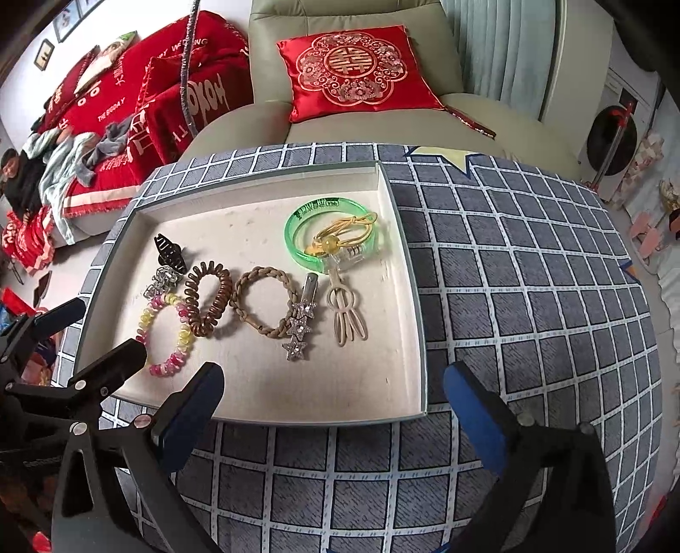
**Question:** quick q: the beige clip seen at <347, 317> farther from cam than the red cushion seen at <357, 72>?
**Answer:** no

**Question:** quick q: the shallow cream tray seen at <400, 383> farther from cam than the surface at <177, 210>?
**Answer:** no

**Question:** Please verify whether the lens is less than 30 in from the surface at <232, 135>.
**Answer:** yes

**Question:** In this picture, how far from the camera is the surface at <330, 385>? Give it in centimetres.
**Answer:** 16.0 cm

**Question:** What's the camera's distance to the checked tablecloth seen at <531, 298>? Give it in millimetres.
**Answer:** 173 mm

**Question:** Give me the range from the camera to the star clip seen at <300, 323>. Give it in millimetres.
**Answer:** 174 mm

